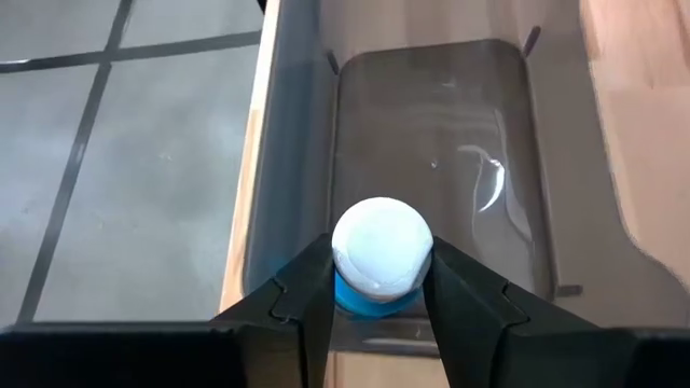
[request] Planning a pinch grasp: is the white cap @ 382,243 narrower than the 1 cm finger gap? (Y/N)
[reply] N
[request] please estimate depth for the white cap @ 382,243
Answer in cm.
[reply] ~9.2 cm
